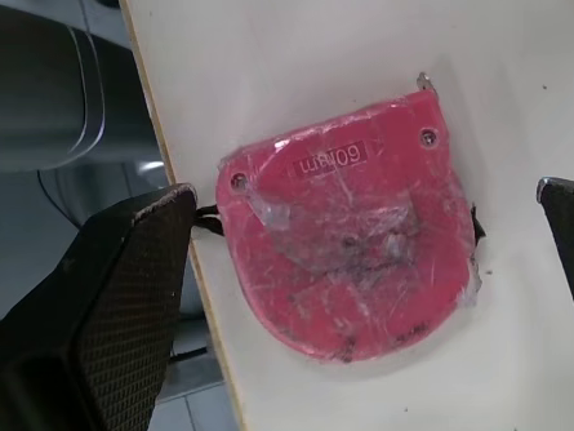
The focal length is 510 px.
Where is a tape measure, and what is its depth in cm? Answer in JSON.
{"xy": [351, 226], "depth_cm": 11.4}
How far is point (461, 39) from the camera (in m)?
0.13
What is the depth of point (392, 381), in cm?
13.0
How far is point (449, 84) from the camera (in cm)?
13.3
